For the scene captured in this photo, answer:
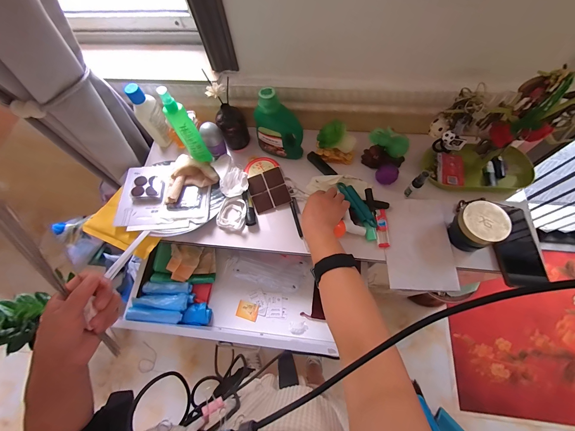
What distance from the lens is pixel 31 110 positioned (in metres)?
0.437

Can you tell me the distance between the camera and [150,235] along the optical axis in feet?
1.727

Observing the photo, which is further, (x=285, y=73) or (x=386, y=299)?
(x=386, y=299)

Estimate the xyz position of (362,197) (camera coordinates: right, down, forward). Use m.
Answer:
(0.166, -0.040, 0.555)

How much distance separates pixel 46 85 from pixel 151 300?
0.445m

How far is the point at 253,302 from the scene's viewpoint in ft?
2.038

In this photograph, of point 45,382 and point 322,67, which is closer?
point 45,382

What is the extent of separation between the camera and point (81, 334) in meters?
0.308

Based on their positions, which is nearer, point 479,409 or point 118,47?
point 118,47

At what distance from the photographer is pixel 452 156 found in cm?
57.6

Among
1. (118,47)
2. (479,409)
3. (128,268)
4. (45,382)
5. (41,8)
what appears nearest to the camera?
(45,382)

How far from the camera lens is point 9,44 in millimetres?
345

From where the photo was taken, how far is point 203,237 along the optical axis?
0.561m

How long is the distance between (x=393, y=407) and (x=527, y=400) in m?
1.538

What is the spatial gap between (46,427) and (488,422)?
1.626 m

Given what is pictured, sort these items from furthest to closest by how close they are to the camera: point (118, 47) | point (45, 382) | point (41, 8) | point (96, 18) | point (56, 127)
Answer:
point (118, 47), point (96, 18), point (56, 127), point (41, 8), point (45, 382)

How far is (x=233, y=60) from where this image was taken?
20.99 inches

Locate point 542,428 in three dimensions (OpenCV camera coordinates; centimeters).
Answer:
(114.8, 95.9, 112.3)

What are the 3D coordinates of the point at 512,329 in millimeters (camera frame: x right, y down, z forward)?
(1120, 567, 1242)

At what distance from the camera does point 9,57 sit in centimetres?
35.5

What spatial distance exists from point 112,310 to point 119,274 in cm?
65.5

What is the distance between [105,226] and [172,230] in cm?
14.7

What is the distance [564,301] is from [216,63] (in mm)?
1888
